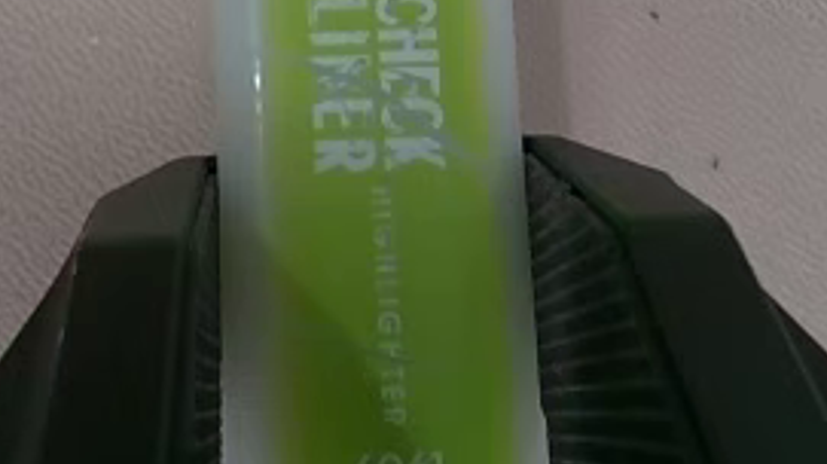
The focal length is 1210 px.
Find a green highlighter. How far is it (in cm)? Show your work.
Location: (358, 111)
Endpoints: (218, 69), (514, 61)
Apparent span = √((514 - 218)² + (69 - 61)²) = 296 px
Physical span ≈ 2.2 cm
Depth = focal length · physical span / apparent span = 1210 · 2.2 / 296 = 9.0 cm
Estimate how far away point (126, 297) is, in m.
0.07
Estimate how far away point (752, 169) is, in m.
0.11
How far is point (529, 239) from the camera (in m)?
0.09
